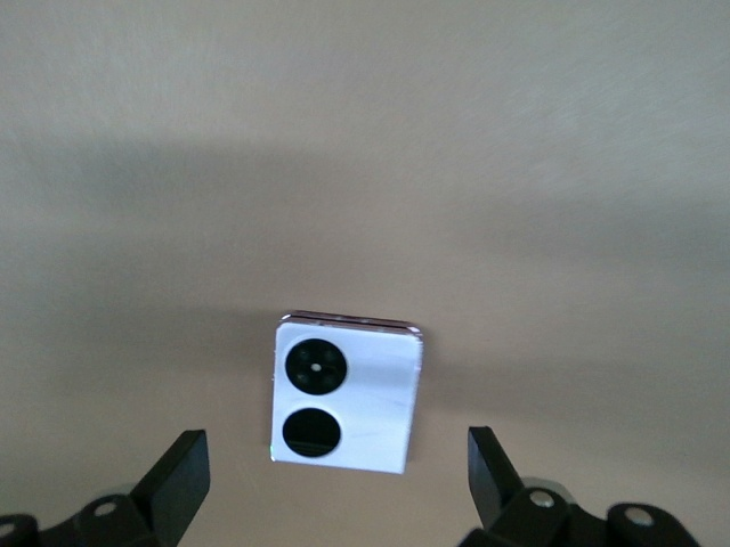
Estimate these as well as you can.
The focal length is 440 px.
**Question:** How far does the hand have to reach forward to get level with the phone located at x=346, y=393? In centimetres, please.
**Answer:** 5.8 centimetres

